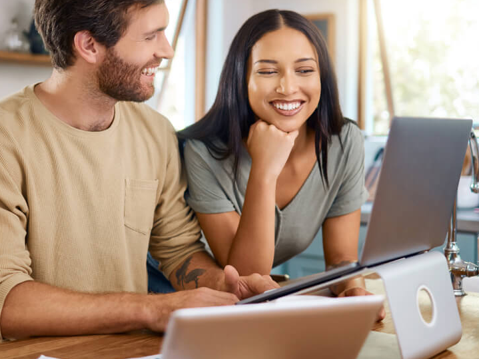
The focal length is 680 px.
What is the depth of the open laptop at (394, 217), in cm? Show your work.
Edges: (242, 302), (471, 120)
Physical span ≈ 44.1 cm
Span in pixels = √((471 − 242)² + (302 − 120)²) = 293 px
Distance = focal length × physical span ÷ span in pixels = 680 × 44.1 ÷ 293 = 102.3 cm
